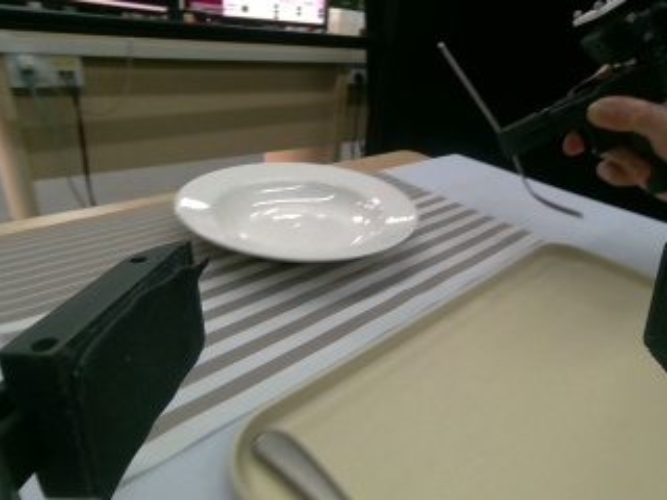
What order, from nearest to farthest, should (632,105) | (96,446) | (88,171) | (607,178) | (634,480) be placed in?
(96,446), (634,480), (632,105), (607,178), (88,171)

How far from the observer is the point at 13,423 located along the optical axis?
0.192 ft

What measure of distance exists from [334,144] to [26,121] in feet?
3.83

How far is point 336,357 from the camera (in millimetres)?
287

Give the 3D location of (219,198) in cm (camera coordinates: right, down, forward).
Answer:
(-10.3, -4.7, 42.8)

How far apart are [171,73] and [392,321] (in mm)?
1480

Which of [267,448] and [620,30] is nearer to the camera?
[267,448]

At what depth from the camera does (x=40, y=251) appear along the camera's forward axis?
378mm

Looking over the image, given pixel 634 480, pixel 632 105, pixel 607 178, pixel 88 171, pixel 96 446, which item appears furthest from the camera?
pixel 88 171

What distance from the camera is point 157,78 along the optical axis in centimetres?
150.8

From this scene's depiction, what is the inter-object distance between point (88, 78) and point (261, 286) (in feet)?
4.39

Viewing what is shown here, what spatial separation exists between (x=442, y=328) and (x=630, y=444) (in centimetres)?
12.9

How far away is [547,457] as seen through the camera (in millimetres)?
224

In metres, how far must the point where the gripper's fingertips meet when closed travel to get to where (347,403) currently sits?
0.16

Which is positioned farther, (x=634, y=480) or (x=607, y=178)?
(x=607, y=178)

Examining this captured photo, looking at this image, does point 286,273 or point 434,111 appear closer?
point 286,273

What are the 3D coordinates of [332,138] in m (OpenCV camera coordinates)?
(0.000, -0.515, 2.101)

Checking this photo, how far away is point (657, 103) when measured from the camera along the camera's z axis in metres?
0.32

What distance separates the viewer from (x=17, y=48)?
4.163 ft

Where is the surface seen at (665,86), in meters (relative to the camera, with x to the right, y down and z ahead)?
(0.247, -0.122, 0.312)

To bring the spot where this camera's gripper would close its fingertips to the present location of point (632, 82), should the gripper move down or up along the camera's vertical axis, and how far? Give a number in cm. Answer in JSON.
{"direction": "up", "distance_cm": 12.8}

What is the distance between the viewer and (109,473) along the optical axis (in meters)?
0.07

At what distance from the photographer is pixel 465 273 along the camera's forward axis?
393 mm

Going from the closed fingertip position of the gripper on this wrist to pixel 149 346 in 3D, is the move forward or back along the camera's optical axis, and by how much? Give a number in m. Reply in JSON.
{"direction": "back", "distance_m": 0.034}

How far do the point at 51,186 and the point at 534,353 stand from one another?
1546mm

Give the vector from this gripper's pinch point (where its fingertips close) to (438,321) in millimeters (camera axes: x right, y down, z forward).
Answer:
(56, 50, 209)

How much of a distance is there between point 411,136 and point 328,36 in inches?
17.55
